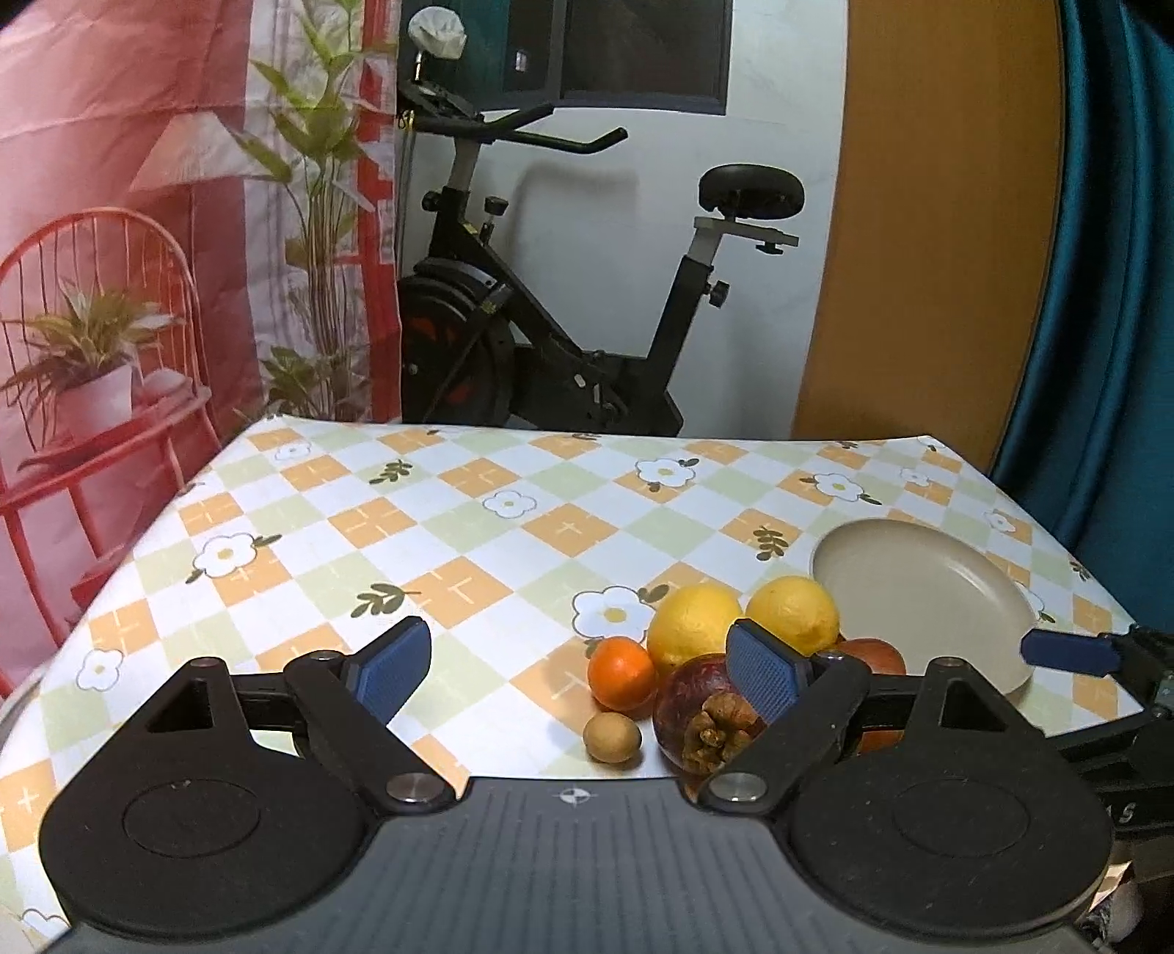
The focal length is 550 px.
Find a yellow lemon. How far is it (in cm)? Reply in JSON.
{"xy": [690, 624], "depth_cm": 27.8}
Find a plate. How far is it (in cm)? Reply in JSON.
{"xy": [902, 584], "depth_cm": 37.2}
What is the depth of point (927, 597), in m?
0.360
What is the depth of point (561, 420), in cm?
127.7
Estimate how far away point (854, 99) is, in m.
0.497
